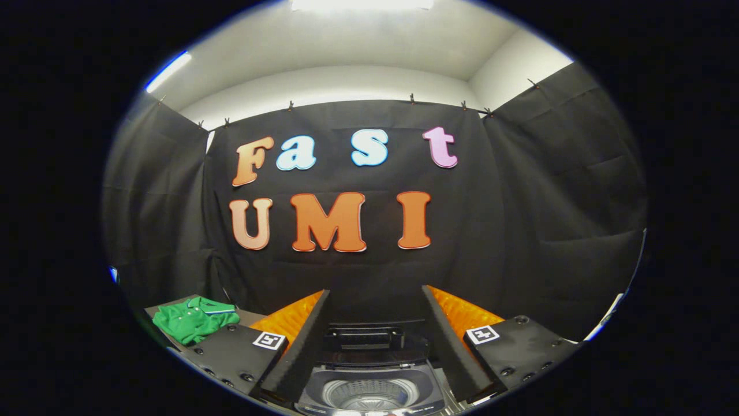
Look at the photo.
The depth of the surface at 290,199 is 1067 mm.
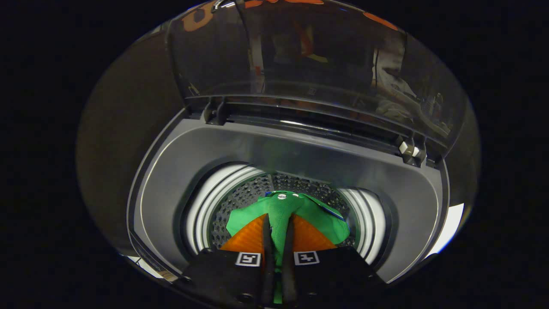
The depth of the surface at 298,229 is 105 mm.
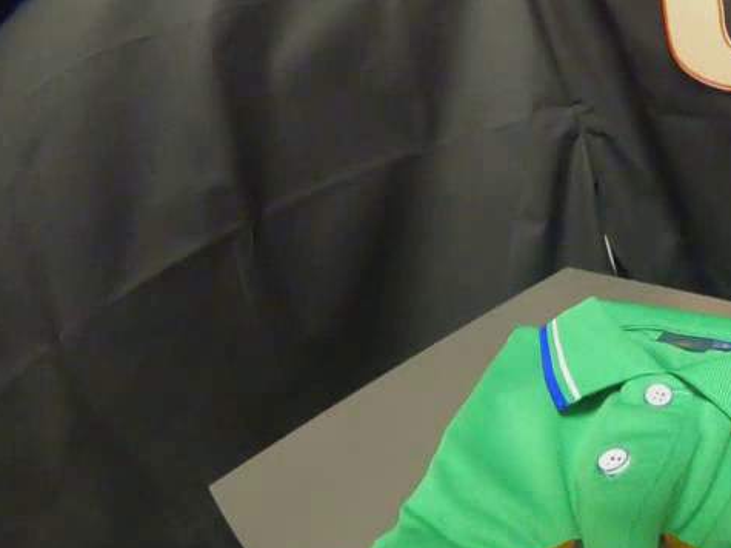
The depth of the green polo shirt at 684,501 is 114 mm.
